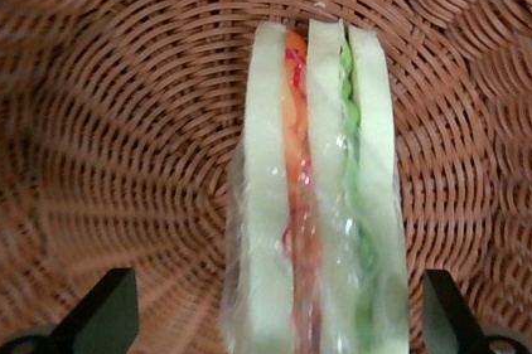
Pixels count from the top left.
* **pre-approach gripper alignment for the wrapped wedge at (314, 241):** right by 10 mm, then up by 20 mm
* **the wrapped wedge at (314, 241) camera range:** 143 mm
